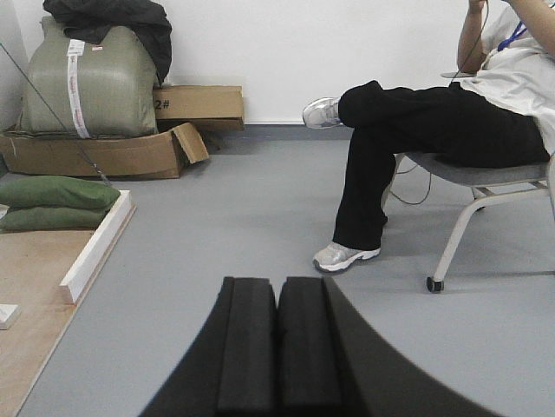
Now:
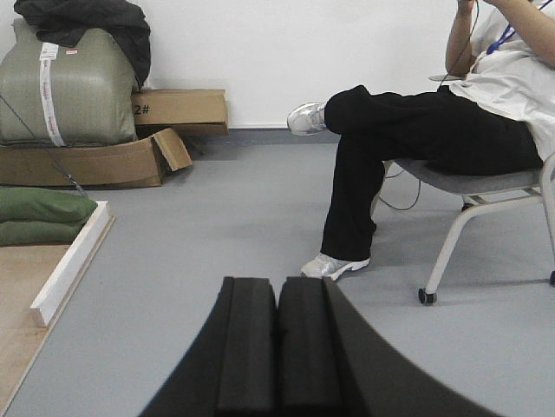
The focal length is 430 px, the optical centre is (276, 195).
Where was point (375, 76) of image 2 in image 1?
[387, 73]
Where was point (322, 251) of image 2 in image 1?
[334, 240]
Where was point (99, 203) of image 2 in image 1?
[122, 192]
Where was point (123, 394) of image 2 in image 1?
[146, 366]
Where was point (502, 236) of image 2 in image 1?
[510, 230]
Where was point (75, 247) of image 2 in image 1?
[100, 232]
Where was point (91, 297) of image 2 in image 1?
[115, 278]
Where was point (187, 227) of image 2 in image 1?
[205, 216]
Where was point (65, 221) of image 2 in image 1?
[91, 207]
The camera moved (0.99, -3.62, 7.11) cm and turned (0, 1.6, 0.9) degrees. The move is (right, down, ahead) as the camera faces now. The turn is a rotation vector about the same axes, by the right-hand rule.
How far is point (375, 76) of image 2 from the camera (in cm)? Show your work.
Same point in image 1: (387, 73)
Lens distortion: small
With the camera's turn undone = (387, 73) rotated by (0, -1.6, -0.9) degrees = (372, 72)
Shift in y = 72 − 76 = -4 px, too small to triangulate
Estimated depth ≈ 249.6 cm
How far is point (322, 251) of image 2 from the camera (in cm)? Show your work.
Same point in image 1: (334, 240)
Lens distortion: small
With the camera's turn undone = (334, 240) rotated by (0, -1.6, -0.9) degrees = (323, 239)
Shift in y = 239 − 251 = -12 px
Pixels from centre = 239 − 195 = 44 px
Depth = (focal length × move down − pixels from centre × move ahead) ÷ shift = (430 × (-3.62) − 44 × 7.11) ÷ (-12) = (-1556.6 − 312.84) ÷ (-12) = -1869.44 ÷ (-12) = 155.8 cm
